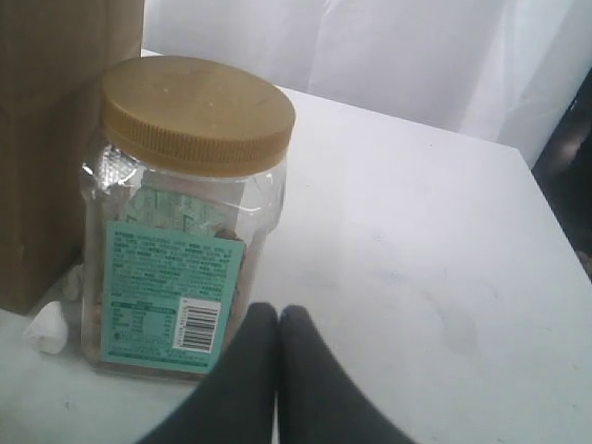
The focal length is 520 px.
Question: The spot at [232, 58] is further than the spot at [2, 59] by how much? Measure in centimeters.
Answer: 51.7 cm behind.

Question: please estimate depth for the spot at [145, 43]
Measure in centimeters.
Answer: Around 76.4 cm.

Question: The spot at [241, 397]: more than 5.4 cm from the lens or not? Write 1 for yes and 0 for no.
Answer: 1

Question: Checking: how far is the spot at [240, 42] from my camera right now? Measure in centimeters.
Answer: Around 73.8 cm.

